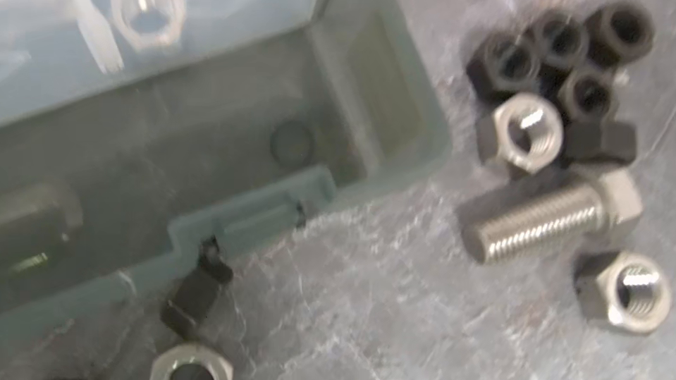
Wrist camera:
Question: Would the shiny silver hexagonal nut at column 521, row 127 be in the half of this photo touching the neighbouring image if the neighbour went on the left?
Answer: no

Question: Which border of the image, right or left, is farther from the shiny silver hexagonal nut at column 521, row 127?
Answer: left

